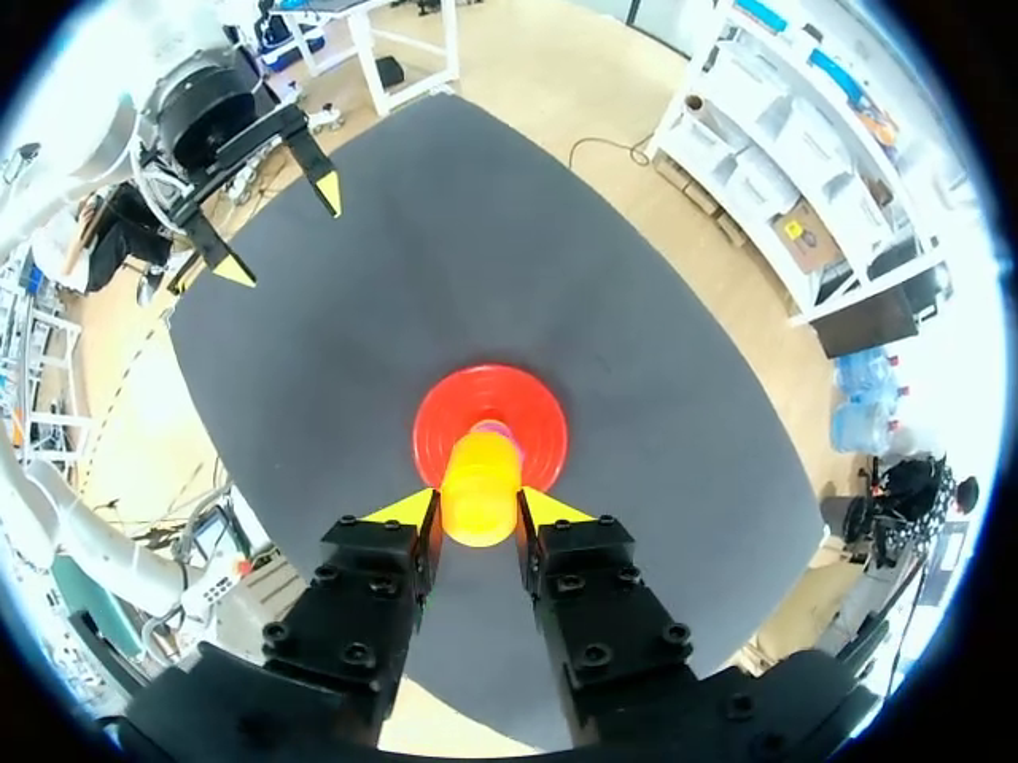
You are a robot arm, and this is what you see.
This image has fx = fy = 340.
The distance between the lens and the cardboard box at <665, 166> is 1.130 m.
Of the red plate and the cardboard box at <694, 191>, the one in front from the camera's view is the red plate.
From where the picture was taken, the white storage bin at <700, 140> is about 0.909 m away.
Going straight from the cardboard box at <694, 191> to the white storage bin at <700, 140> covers 0.248 m.
